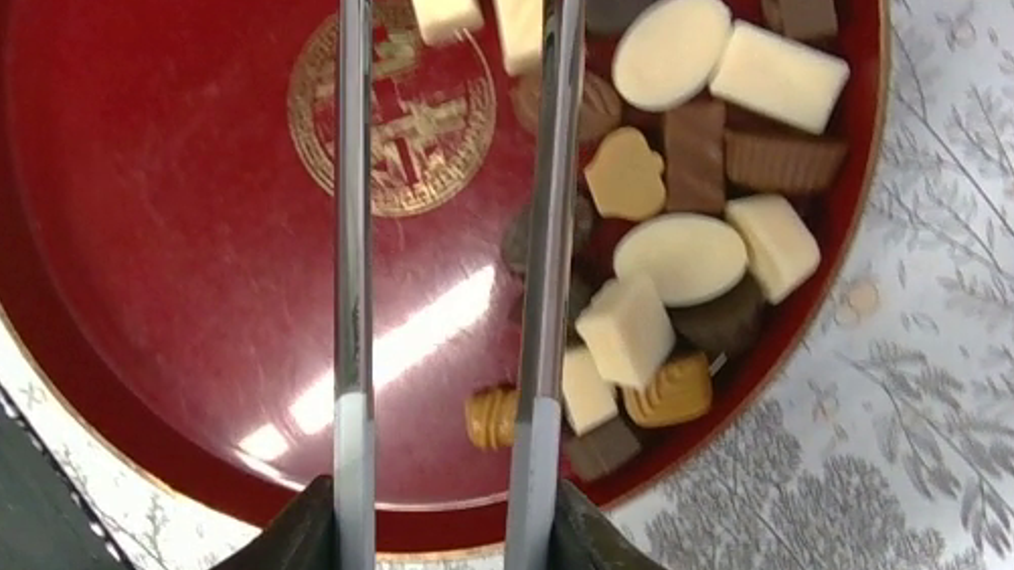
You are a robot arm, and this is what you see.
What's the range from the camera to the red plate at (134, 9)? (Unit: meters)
Roughly 0.300 m from the viewpoint.

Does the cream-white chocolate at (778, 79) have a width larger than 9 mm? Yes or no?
yes

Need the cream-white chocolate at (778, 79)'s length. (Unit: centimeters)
3.7 cm.

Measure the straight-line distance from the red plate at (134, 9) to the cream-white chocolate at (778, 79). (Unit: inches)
The distance is about 8.4 in.

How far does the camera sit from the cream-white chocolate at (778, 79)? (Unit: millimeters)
Roughly 261 mm.

